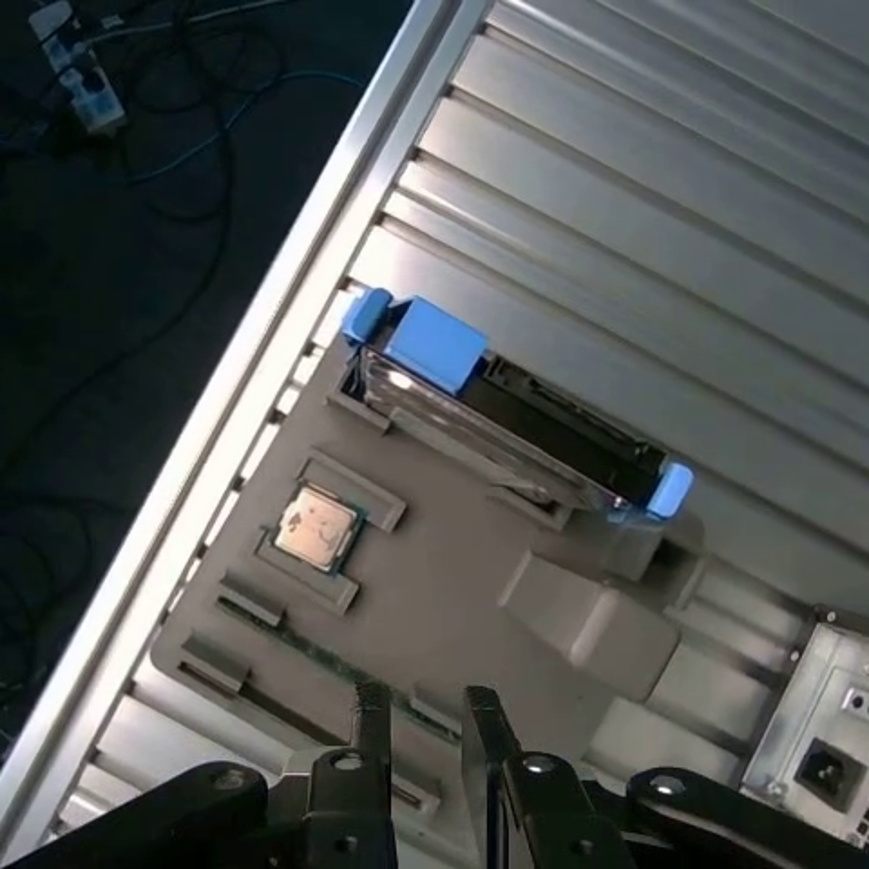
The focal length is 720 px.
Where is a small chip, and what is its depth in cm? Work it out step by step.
Position in the image: (315, 533)
Opposite edges: (284, 511), (348, 544)
Span in the image = √((348 − 284)² + (544 − 511)²) = 72 px
Actual span ≈ 3.6 cm
Depth = focal length × actual span ÷ span in the image = 720 × 3.6 ÷ 72 = 36.0 cm
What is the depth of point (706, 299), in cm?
38.1
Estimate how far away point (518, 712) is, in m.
0.365
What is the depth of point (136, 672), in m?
0.371
